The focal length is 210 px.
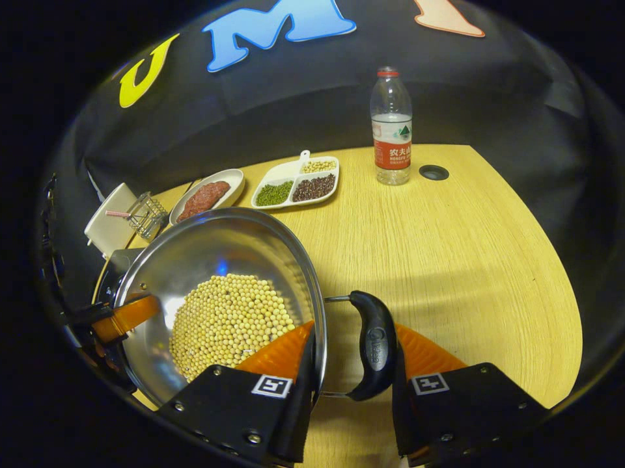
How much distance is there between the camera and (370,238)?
25.4 centimetres

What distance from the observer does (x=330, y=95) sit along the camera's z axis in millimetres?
347

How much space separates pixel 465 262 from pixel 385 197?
16.4 cm

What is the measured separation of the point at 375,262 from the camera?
0.23 metres

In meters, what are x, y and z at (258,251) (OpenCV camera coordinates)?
(-0.057, 0.020, 0.211)

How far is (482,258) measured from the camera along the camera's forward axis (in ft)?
0.59

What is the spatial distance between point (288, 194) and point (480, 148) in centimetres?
46.5

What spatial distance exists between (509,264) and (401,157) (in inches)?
8.95

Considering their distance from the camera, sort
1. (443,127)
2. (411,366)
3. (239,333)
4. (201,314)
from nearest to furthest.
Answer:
(411,366) → (239,333) → (201,314) → (443,127)

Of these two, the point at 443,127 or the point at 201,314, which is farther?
the point at 443,127

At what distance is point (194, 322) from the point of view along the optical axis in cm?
19.8

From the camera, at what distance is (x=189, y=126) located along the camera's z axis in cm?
43.6

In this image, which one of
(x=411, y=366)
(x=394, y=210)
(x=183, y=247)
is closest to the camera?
(x=411, y=366)

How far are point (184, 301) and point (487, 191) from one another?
487 millimetres

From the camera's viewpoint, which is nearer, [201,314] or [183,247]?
[201,314]

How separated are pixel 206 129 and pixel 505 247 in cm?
68.4

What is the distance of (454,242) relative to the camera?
8.19 inches

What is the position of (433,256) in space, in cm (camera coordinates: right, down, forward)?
(13.5, 2.9, 20.7)

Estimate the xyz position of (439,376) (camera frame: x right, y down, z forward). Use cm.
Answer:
(4.7, 6.5, 5.2)

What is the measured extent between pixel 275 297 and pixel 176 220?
0.38 m

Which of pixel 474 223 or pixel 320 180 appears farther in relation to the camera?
pixel 320 180

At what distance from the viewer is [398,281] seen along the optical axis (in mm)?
201

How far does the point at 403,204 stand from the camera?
27.9cm
